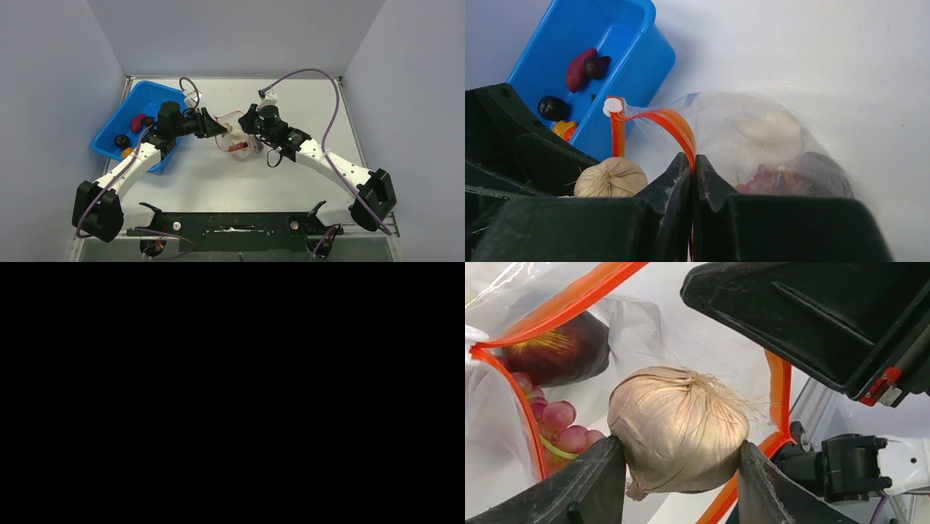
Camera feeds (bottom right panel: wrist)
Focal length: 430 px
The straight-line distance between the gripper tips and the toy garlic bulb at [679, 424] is 2.0 cm.
